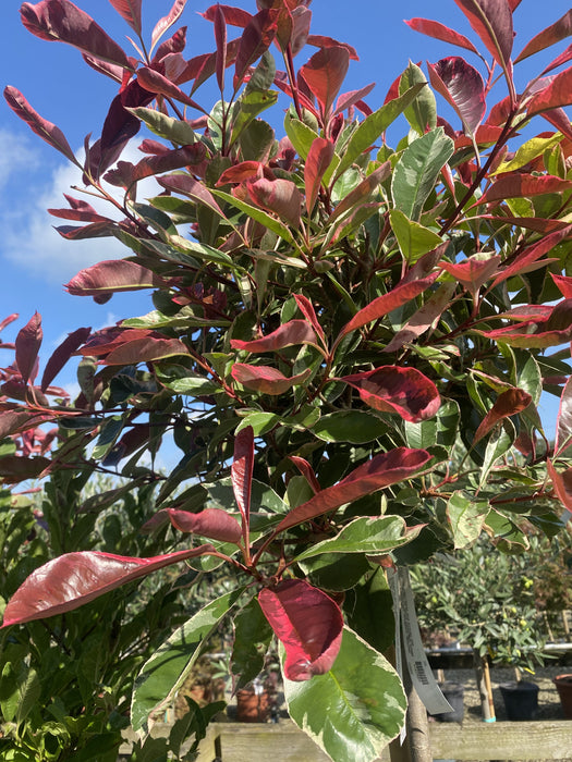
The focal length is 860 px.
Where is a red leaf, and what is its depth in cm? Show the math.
Position in the image: (360, 483)
Opposite edges: (274, 532), (426, 451)
Span in pixels = sqrt((426 - 274)^2 + (532 - 451)^2) = 172 px
Real span ≈ 9.2 cm
Distance from the camera = focal length * real span / span in pixels = 860 * 9.2 / 172 = 46.0 cm
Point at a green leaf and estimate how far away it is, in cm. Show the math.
Position in the image: (177, 659)
Opposite edges: (131, 723), (241, 588)
Span in pixels = sqrt((241 - 131)^2 + (723 - 588)^2) = 174 px
Real span ≈ 10.0 cm
Distance from the camera = focal length * real span / span in pixels = 860 * 10.0 / 174 = 49.4 cm
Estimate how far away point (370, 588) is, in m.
0.621
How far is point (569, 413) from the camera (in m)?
0.565
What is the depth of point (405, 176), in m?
0.563
